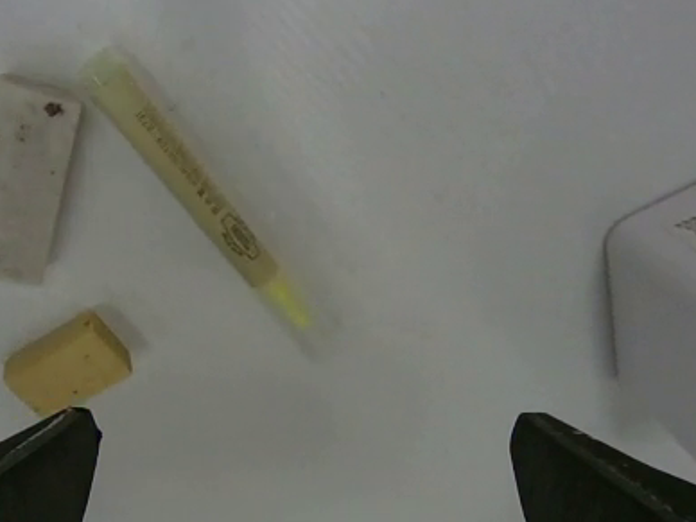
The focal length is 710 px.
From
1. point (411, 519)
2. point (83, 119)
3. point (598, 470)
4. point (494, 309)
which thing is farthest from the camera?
point (411, 519)

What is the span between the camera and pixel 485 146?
23.5 centimetres

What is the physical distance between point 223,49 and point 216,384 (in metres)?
0.114

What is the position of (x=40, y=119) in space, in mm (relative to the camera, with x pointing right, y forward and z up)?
(-77, 174, 35)

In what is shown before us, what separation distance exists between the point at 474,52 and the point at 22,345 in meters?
0.164

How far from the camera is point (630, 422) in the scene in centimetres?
34.0

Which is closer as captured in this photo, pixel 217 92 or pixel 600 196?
pixel 217 92

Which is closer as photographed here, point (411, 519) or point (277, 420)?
point (277, 420)

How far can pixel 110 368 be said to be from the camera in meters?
0.214

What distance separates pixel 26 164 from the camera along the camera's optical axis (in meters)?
0.178

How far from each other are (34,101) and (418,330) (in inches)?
6.04

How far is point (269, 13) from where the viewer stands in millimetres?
191

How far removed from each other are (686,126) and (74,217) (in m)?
0.209

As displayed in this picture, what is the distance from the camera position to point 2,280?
7.52 inches

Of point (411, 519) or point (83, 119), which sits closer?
point (83, 119)

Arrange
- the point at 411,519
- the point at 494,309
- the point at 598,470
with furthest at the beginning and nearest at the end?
the point at 411,519, the point at 494,309, the point at 598,470

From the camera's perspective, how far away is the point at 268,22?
0.192 metres

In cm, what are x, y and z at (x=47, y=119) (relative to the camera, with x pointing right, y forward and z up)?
(-7.5, 17.5, 3.5)

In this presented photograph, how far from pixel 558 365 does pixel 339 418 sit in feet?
0.320

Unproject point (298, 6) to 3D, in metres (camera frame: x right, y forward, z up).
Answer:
(-0.013, 0.193, 0.067)

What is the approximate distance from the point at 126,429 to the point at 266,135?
115 millimetres

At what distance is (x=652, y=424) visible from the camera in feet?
1.137

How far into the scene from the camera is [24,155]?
0.579ft
